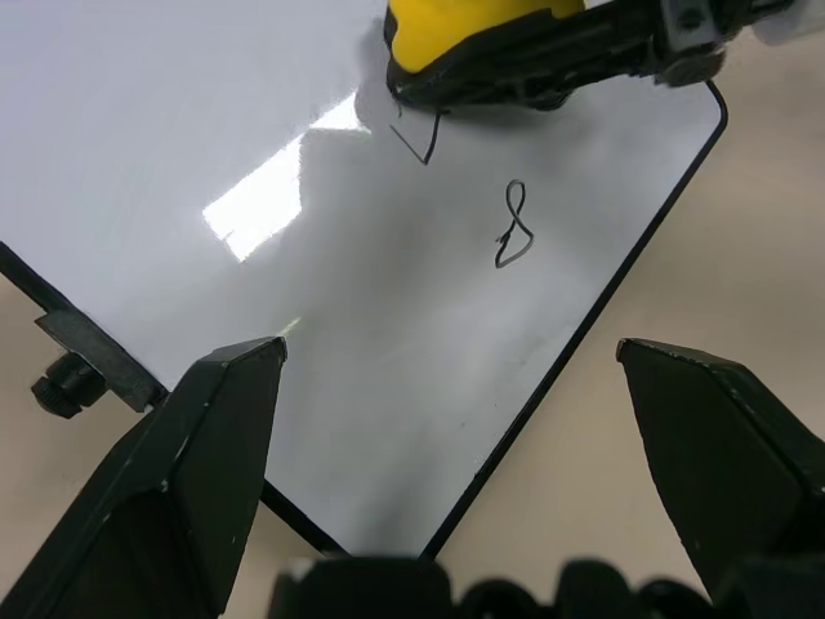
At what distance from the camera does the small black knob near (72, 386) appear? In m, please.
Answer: 0.121
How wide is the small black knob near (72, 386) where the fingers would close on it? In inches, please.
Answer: 0.5
